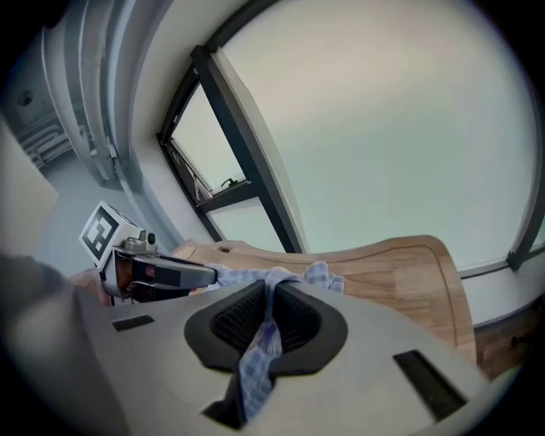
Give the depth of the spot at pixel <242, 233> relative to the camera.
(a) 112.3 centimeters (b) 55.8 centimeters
a
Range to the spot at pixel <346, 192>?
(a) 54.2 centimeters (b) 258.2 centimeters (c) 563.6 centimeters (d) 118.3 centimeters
a
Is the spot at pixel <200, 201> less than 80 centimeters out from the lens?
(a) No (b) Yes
a
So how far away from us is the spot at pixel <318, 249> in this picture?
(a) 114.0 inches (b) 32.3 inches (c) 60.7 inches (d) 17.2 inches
b
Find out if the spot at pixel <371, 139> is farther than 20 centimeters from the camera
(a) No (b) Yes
b
